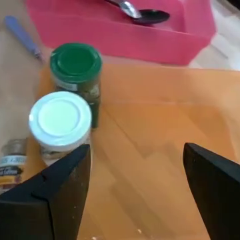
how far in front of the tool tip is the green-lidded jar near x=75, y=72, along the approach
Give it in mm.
84mm or so.
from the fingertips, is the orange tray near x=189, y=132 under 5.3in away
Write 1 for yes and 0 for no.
0
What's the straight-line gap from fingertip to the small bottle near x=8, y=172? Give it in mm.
It's 150mm.
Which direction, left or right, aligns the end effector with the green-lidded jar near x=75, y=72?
From what I can see, left.
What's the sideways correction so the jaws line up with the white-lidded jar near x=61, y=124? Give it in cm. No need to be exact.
Roughly 5cm to the left for the white-lidded jar near x=61, y=124.
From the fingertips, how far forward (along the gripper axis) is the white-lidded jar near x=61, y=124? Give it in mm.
Still 48mm.
